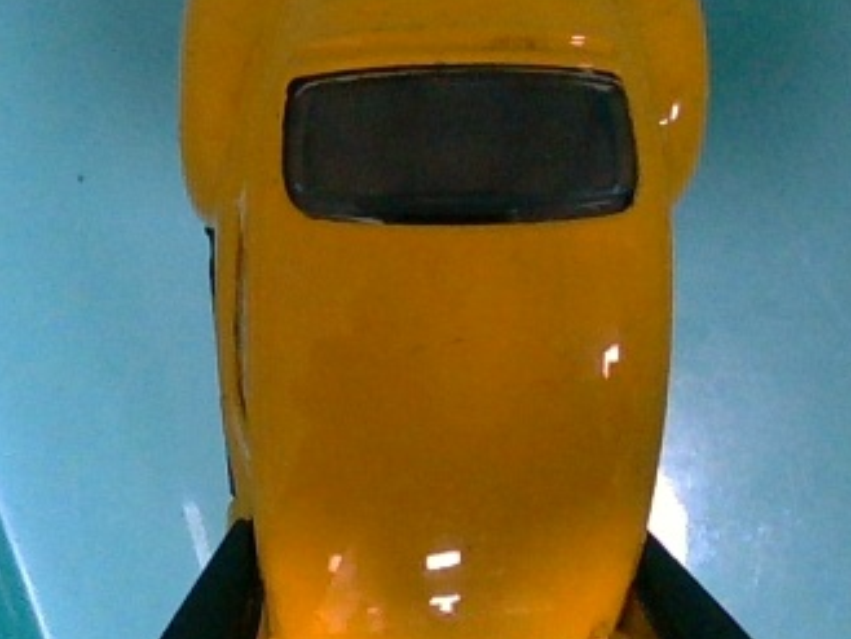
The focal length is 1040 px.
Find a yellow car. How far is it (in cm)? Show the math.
Pixel: (443, 34)
Endpoints: (213, 263), (671, 263)
Span in pixels = 671 - 213 = 458 px
Real span ≈ 3.7 cm
Distance = focal length * real span / span in pixels = 1040 * 3.7 / 458 = 8.4 cm
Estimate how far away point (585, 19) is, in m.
0.08
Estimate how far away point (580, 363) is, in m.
0.08
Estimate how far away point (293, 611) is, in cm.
8.5
